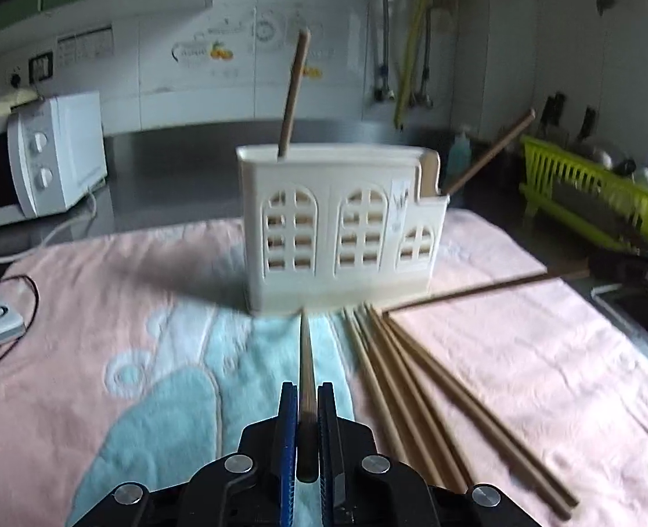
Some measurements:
Question: Depth reading at pixel (284, 289)?
Answer: about 316 mm

Question: Along the viewing direction, how far away is the green dish rack @ (608, 200)?
Answer: about 526 mm

Question: I need to know which is nearer the camera, the cream utensil holder @ (341, 235) or the white microwave @ (16, 183).
Answer: the cream utensil holder

Question: Depth of pixel (49, 56) from the viewer?
Answer: about 671 mm

Question: Pixel (357, 50) — depth?
Answer: about 950 mm

Question: Need the farther of pixel (566, 321) and pixel (432, 39) from the camera.
Answer: pixel (432, 39)

